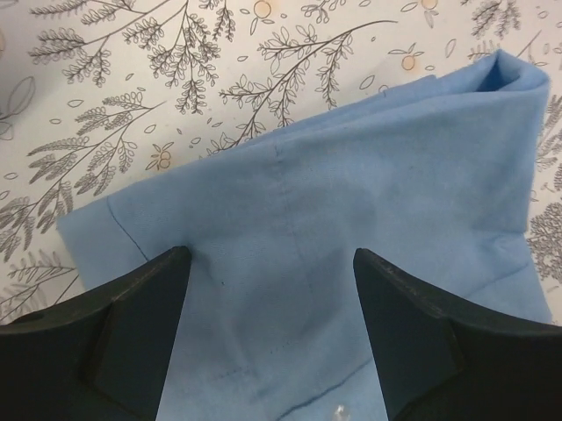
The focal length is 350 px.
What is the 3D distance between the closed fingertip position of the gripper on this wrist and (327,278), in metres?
0.045

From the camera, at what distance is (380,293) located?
11.4 centimetres

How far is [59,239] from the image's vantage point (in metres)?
0.175

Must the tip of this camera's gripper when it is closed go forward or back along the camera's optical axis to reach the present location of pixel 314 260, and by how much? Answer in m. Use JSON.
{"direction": "forward", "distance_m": 0.027}

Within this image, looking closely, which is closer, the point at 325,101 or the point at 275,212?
the point at 275,212

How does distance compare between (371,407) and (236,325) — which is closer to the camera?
(236,325)

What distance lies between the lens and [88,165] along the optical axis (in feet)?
0.568

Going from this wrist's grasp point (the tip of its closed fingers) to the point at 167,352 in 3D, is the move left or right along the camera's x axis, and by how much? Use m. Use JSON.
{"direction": "left", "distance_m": 0.036}

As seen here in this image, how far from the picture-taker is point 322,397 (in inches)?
7.44

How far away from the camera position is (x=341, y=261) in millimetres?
180

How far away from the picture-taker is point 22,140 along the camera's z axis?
6.52 inches

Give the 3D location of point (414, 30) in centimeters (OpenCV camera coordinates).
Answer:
(8.2, -10.7, 19.9)

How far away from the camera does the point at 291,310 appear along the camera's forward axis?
17.7cm

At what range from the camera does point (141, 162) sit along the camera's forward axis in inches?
7.02

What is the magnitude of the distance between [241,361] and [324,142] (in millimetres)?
119

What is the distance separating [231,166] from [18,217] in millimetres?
111

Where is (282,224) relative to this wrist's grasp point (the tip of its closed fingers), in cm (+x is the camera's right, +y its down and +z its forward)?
(0.5, -1.3, 2.0)

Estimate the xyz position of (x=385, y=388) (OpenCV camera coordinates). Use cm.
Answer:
(3.6, 5.6, 10.9)

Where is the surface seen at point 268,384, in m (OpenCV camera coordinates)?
(-0.003, 0.091, 0.182)

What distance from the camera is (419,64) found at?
20.2cm

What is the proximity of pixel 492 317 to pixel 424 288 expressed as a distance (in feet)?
0.070

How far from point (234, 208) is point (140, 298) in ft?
0.240

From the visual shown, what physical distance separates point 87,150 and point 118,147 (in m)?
0.015

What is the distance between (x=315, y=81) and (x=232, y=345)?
14.8 centimetres

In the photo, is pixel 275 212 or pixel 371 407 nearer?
pixel 275 212
